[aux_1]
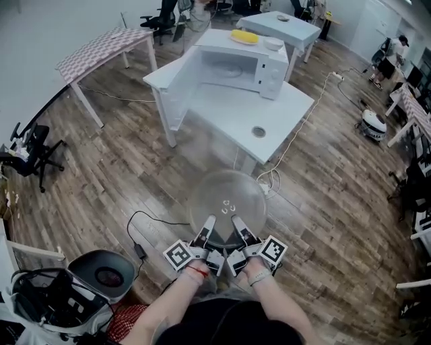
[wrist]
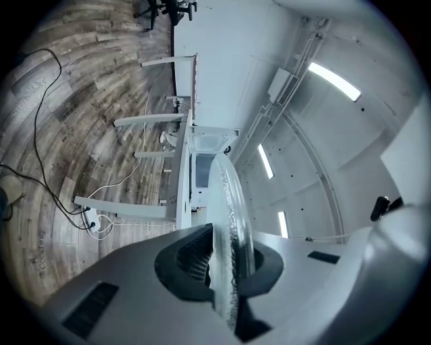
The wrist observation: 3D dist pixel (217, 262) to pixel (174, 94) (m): 3.33
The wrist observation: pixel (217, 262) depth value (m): 0.09
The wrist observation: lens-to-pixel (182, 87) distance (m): 2.15
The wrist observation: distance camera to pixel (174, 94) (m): 2.27
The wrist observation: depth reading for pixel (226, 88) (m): 2.49
